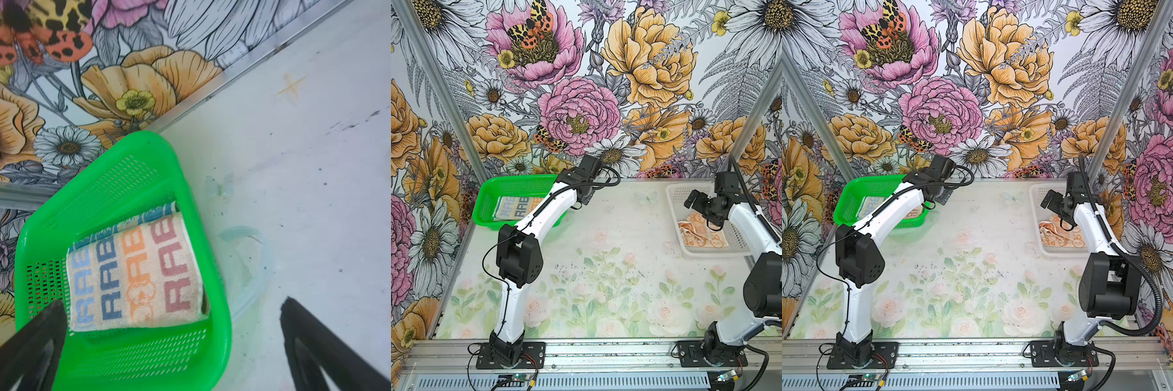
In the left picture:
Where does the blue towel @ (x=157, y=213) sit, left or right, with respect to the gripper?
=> Left.
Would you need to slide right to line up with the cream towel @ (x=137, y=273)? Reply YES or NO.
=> NO.
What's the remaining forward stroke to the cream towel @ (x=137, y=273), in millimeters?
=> 171 millimeters.
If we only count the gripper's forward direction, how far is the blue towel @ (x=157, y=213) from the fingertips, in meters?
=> 0.212 meters.
